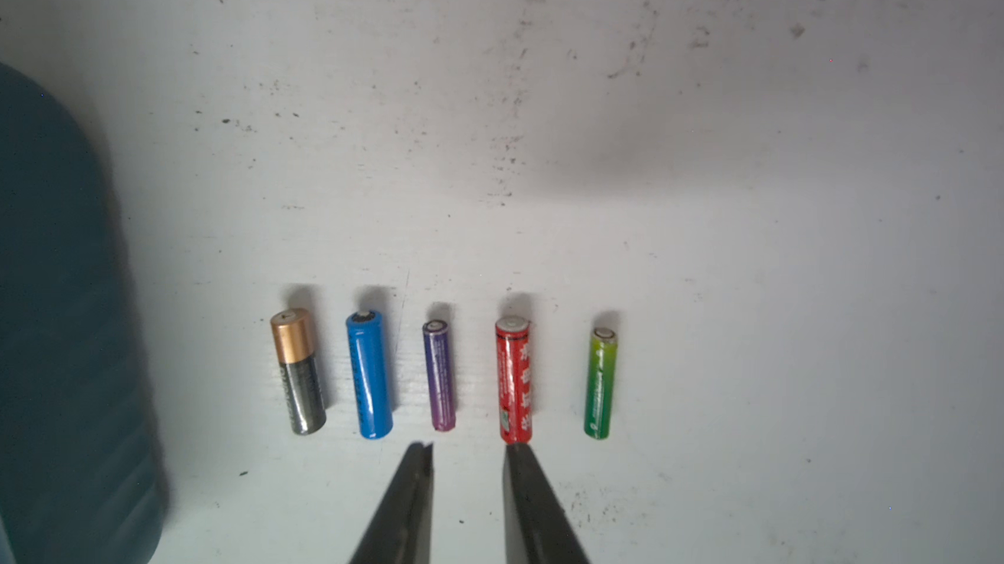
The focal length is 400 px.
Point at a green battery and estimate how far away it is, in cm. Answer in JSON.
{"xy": [605, 343], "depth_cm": 15.2}
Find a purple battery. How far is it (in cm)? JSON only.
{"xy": [436, 331], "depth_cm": 15.5}
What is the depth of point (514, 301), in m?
0.158
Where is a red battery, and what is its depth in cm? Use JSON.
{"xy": [514, 384], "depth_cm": 15.3}
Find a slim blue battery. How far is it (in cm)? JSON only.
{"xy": [365, 323], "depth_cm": 15.2}
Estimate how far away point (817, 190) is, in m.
0.142
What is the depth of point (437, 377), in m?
0.159
